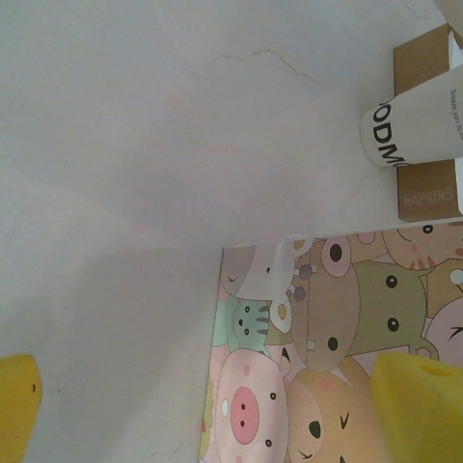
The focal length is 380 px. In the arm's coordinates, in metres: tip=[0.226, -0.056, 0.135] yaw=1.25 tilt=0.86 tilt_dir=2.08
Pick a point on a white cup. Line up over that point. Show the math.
White cup: pixel (437, 121)
Where the gripper would land: (56, 330)
Gap right in the picture ≈ 0.282 m
Gap up in the picture ≈ 0.156 m
Picture right, in the arm's axes = (cos(yaw), sin(yaw)) = (cos(1.25), sin(1.25)) = (0.315, 0.949)
Picture up, in the arm's axes = (-sin(yaw), cos(yaw)) = (-0.949, 0.315)
Move = gap right × picture right + gap up × picture up = 0.282 × (0.315, 0.949) + 0.156 × (-0.949, 0.315) = (-0.059, 0.317) m
Goal = tip + move = (0.226, -0.056) + (-0.059, 0.317) = (0.167, 0.261) m
Length of the move = √((-0.059)² + 0.317²) = 0.322 m
Already lined up (within 0.02 m)? 0.322 ≥ 0.02, so no
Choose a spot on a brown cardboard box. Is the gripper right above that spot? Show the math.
Brown cardboard box: pixel (426, 185)
Where the gripper would land: (56, 330)
Gap right in the picture ≈ 0.356 m
Gap up in the picture ≈ 0.120 m
Picture right, in the arm's axes = (cos(yaw), sin(yaw)) = (cos(1.25), sin(1.25)) = (0.315, 0.949)
Picture up, in the arm's axes = (-sin(yaw), cos(yaw)) = (-0.949, 0.315)
Move = gap right × picture right + gap up × picture up = 0.356 × (0.315, 0.949) + 0.120 × (-0.949, 0.315) = (-0.002, 0.376) m
Goal = tip + move = (0.226, -0.056) + (-0.002, 0.376) = (0.224, 0.320) m
Length of the move = √((-0.002)² + 0.376²) = 0.376 m
Lined up (within 0.02 m)? 0.376 ≥ 0.02, so no
